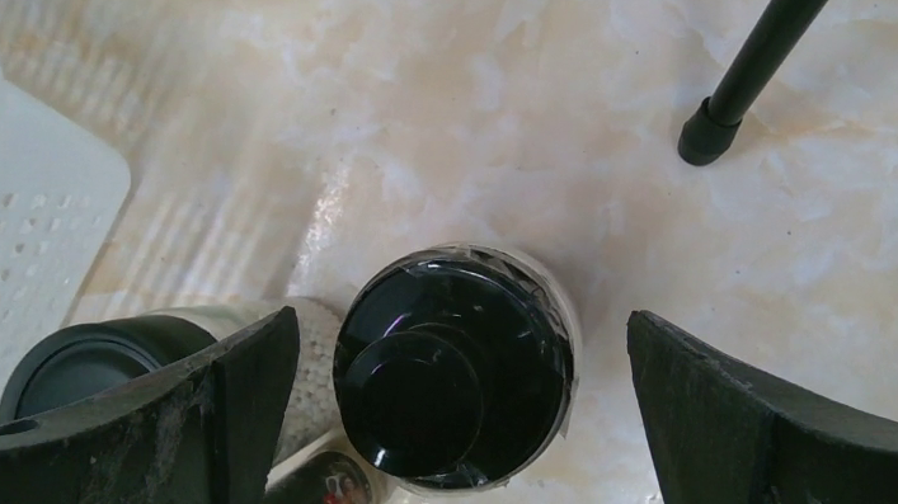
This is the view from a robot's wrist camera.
[request] Gripper tips nearest to the white basket at (x=33, y=179) or the black-lidded jar at (x=437, y=375)?
[reply] the black-lidded jar
